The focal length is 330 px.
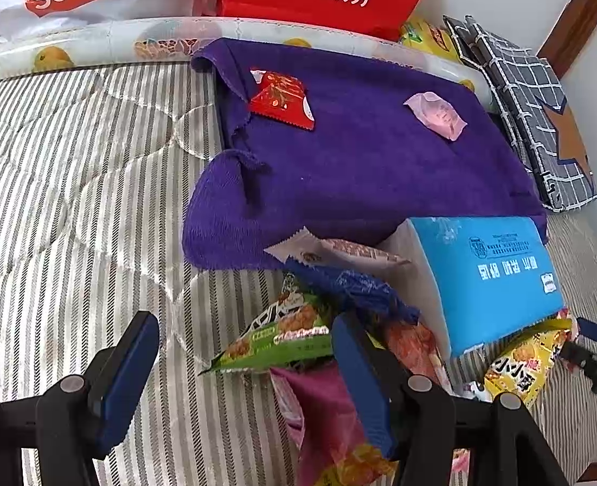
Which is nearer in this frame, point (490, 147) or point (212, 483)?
point (212, 483)

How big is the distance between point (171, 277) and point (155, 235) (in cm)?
3.1

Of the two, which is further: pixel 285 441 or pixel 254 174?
pixel 254 174

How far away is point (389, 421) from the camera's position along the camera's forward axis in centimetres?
6.9

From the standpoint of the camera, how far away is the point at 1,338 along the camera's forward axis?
0.136 metres

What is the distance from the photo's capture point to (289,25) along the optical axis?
0.281 meters

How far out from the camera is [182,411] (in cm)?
15.8

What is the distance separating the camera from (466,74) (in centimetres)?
36.9

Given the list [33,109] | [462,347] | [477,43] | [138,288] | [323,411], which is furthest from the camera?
[477,43]

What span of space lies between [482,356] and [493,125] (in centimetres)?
27.1

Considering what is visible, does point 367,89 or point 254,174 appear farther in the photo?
point 367,89

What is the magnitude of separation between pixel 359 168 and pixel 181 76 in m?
0.188

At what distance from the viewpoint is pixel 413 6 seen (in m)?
0.312

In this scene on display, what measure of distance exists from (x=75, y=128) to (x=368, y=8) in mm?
338

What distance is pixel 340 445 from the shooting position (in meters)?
0.123

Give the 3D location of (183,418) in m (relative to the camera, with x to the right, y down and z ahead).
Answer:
(-0.059, 0.097, 0.156)

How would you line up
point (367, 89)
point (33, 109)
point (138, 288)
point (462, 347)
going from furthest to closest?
1. point (367, 89)
2. point (33, 109)
3. point (138, 288)
4. point (462, 347)

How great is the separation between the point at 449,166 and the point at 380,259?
19.7 cm

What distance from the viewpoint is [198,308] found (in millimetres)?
188

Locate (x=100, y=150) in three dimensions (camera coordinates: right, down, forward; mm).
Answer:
(-150, -71, 216)

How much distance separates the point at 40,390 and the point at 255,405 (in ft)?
0.415

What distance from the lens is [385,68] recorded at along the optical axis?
12.86 inches

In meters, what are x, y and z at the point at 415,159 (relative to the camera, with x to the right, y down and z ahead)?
(0.115, -0.079, 0.303)
